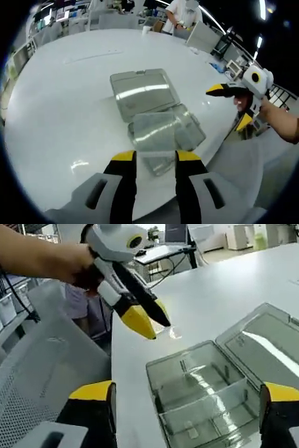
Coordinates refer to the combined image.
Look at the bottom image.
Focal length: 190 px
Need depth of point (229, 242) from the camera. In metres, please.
3.91
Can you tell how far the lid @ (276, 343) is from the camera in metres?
0.22
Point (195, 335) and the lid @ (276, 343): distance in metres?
0.20
